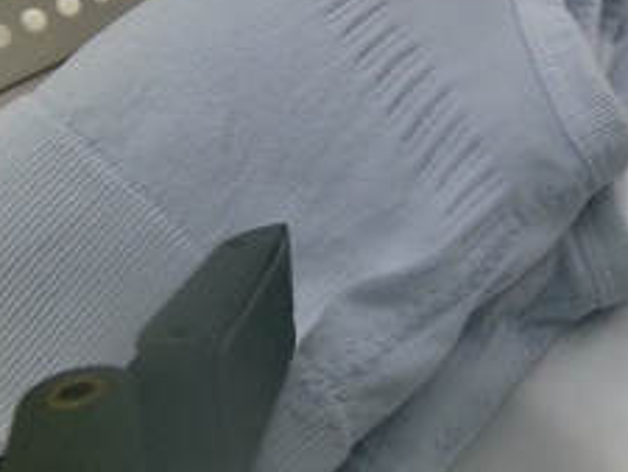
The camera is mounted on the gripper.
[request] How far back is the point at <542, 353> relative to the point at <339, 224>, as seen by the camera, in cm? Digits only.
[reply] 2.3
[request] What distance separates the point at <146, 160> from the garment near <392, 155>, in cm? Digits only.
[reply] 5.1
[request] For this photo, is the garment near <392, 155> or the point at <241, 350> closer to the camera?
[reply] point at <241, 350>
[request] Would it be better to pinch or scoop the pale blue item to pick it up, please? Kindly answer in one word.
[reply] Pinch
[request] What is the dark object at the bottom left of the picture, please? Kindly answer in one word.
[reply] Gripper
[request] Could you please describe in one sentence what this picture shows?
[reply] A dark gripper is in front of a pale blue, ribbed piece of clothing lying on a white surface, with part of a perforated object in the top left corner.
